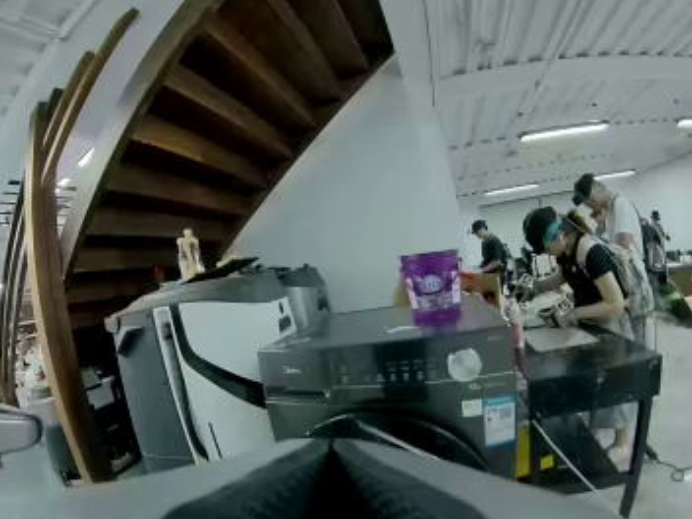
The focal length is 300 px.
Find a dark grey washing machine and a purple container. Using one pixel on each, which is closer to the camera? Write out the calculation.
Dark grey washing machine: pixel (437, 390), depth ≈ 55.9 cm
Purple container: pixel (433, 280), depth ≈ 72.7 cm
Comparison: 55.9 < 72.7
Closer to the camera: dark grey washing machine
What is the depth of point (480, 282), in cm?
152.5
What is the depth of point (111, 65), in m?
0.999
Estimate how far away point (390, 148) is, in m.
1.951
